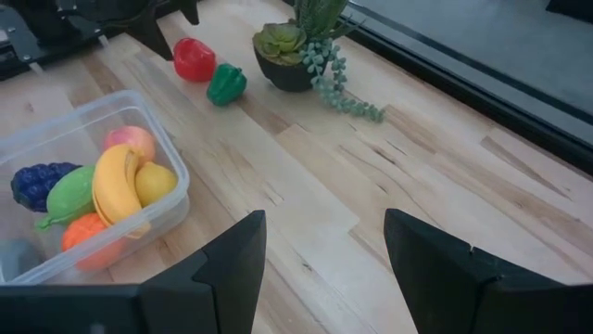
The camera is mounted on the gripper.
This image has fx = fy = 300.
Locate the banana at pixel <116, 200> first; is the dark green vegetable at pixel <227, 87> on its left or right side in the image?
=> right
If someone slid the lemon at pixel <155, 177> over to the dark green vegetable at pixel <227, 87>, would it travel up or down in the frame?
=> up
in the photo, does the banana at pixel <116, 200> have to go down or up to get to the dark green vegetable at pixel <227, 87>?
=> up
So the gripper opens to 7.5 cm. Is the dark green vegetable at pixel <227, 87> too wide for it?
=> no
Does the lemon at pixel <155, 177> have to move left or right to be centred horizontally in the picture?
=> right
